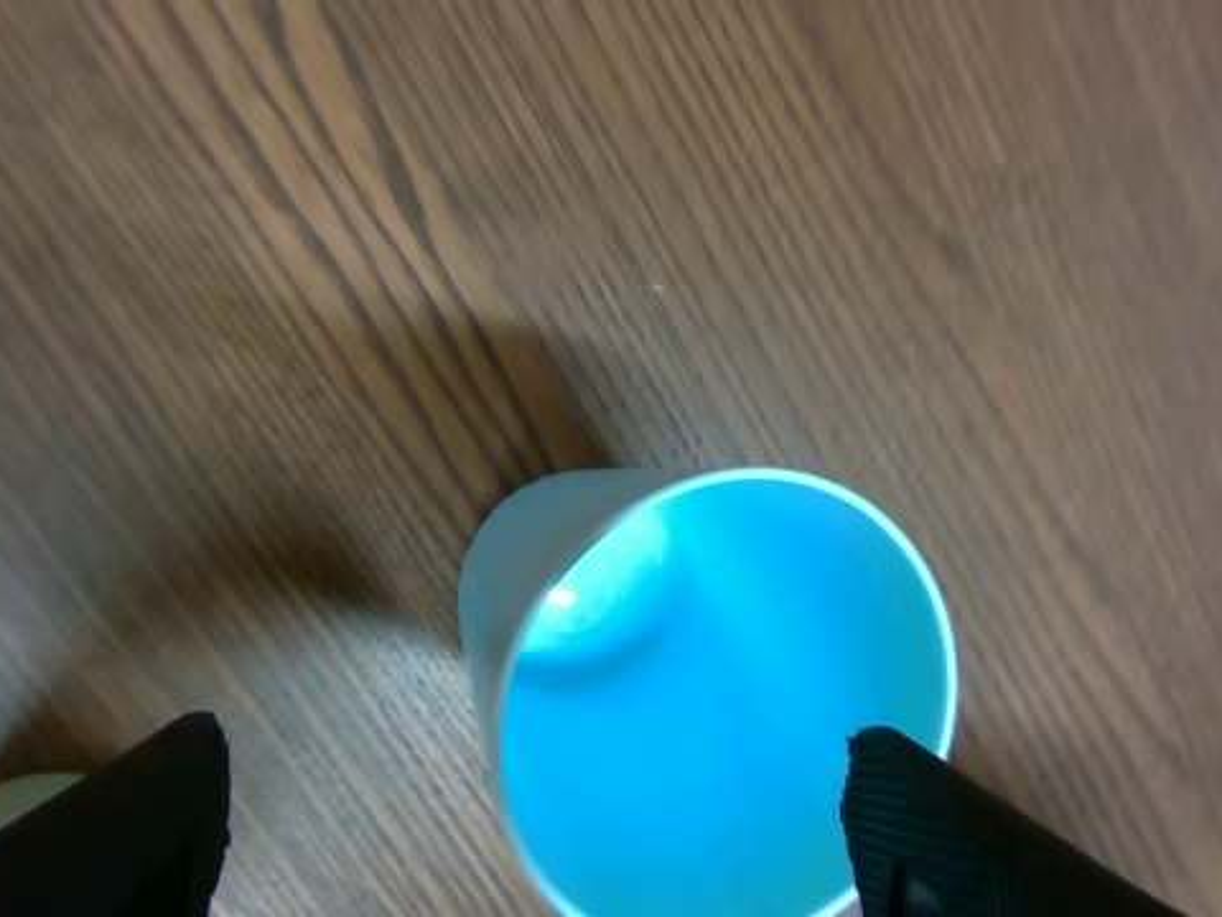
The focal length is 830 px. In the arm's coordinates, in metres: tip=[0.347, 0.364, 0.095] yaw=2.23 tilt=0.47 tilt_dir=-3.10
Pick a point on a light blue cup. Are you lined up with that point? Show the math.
Light blue cup: pixel (706, 627)
Going straight down, the gripper lands at: (414, 570)
Error right in the image ~ 0.063 m
Error up in the image ~ -0.011 m
Image right, in the arm's axes = (cos(yaw), sin(yaw)) = (cos(2.23), sin(2.23)) = (-0.612, 0.790)
Image up, in the arm's axes = (-sin(yaw), cos(yaw)) = (-0.790, -0.612)
Move = error right * image right + error up * image up = 0.063 * (-0.612, 0.790) + (-0.011) * (-0.790, -0.612) = (-0.030, 0.057) m
Goal = tip + move = (0.347, 0.364) + (-0.030, 0.057) = (0.317, 0.421) m
Length of the move = sqrt((-0.030)**2 + 0.057**2) = 0.064 m
Lined up (within 0.02 m)? 0.064 >= 0.02, so no
